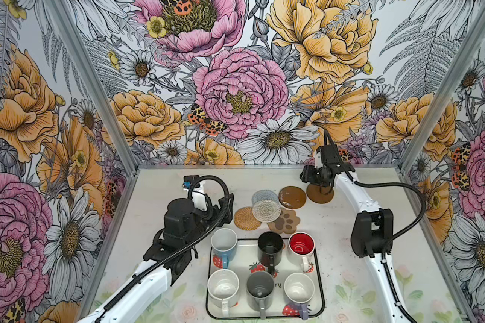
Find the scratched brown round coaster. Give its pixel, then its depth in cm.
(292, 197), 114.6 cm
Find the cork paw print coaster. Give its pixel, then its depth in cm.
(287, 222), 106.0 cm
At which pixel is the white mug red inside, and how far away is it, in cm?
(300, 245), 96.5 cm
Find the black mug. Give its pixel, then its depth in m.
(269, 244), 0.935 m
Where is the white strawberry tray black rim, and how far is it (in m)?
(246, 288), 0.787 m
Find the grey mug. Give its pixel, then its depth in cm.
(260, 285), 87.3 cm
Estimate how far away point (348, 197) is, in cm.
82.7
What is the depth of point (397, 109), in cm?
108.5
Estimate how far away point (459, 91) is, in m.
0.959
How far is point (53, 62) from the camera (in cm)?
80.6
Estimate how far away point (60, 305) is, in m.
0.818
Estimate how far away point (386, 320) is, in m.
0.705
